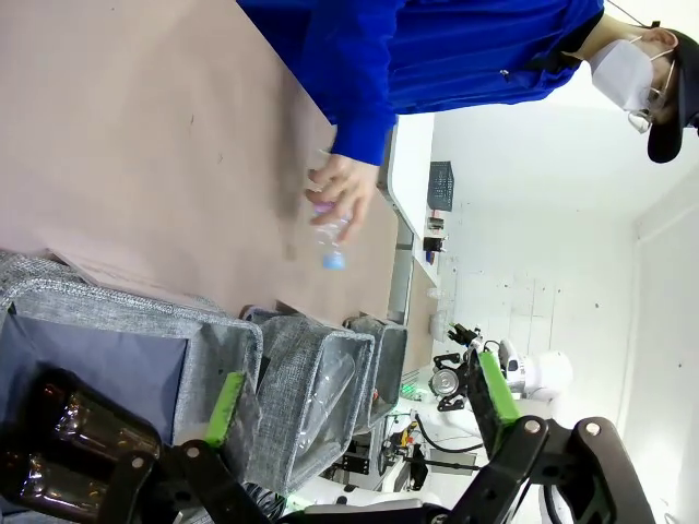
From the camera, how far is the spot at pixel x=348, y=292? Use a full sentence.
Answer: Along the camera's viewing axis, the spot at pixel x=348, y=292 is 32.6 inches out.
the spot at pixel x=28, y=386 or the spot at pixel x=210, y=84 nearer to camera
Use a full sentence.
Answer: Between the spot at pixel x=28, y=386 and the spot at pixel x=210, y=84, the one that comes first in depth is the spot at pixel x=28, y=386.
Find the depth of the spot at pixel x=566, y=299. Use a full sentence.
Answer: In this image, the depth of the spot at pixel x=566, y=299 is roughly 121.3 inches.
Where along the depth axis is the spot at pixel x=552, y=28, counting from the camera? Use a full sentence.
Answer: The picture puts the spot at pixel x=552, y=28 at a depth of 17.8 inches.
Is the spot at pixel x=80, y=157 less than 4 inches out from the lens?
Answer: no
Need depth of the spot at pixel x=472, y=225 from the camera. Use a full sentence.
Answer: Judging by eye, the spot at pixel x=472, y=225 is 136.5 inches from the camera.
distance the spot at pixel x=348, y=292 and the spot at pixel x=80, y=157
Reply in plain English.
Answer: Straight-line distance, the spot at pixel x=348, y=292 to the spot at pixel x=80, y=157: 24.9 inches.
